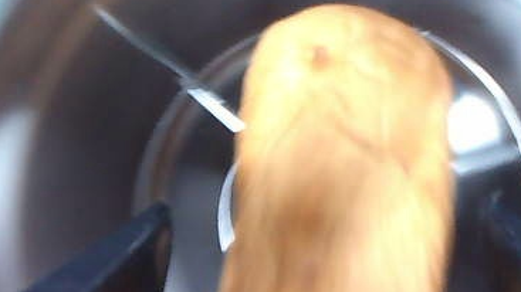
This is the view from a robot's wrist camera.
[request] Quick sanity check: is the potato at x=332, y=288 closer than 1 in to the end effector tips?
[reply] yes
